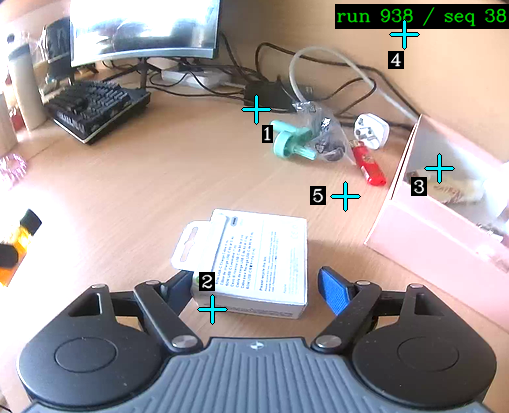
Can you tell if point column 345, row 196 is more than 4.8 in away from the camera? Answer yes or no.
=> yes
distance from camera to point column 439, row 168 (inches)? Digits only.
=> 10.0
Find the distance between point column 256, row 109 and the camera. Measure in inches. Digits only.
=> 14.7
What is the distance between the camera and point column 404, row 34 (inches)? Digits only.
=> 9.4
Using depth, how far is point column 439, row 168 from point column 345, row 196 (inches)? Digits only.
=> 6.4
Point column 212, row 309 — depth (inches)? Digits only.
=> 5.9
